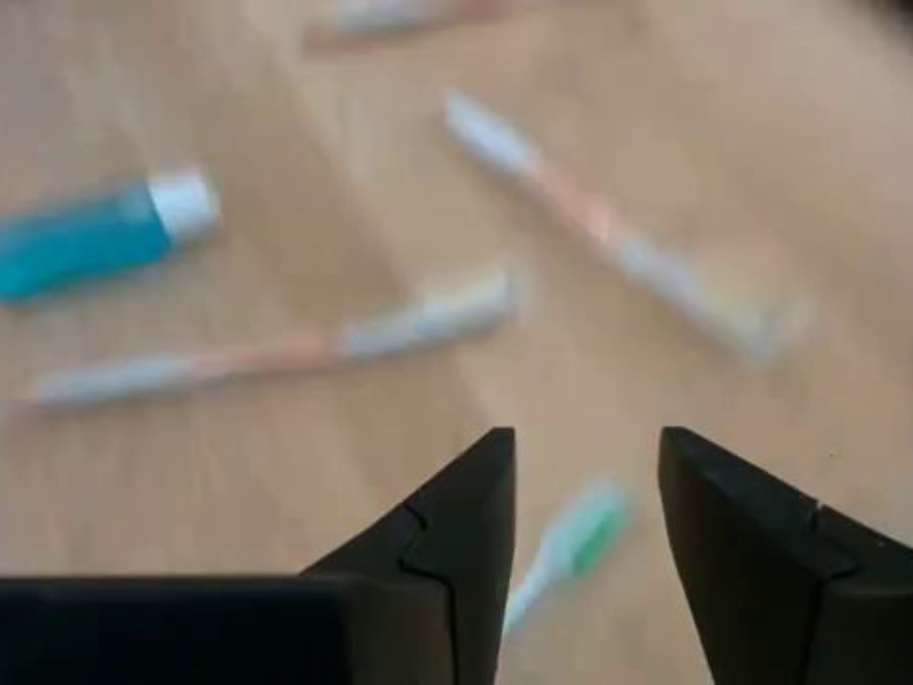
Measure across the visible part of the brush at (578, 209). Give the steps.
Real span ≈ 17.2 cm
Edge pixels: (451, 130), (788, 341)
Apparent span = √((788 − 451)² + (341 − 130)²) = 398 px
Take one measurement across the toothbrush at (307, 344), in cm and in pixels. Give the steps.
Real span ≈ 17.8 cm
Edge pixels: (38, 406), (518, 297)
Apparent span = √((518 − 38)² + (406 − 297)²) = 492 px
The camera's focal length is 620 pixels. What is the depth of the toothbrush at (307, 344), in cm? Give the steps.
Distance = focal length × real span ÷ apparent span = 620 × 17.8 ÷ 492 = 22.4 cm
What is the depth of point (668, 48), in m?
0.308
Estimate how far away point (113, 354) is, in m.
0.227
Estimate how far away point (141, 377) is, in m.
0.220
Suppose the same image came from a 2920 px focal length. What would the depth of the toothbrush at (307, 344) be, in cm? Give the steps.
Distance = focal length × real span ÷ apparent span = 2920 × 17.8 ÷ 492 = 105.6 cm
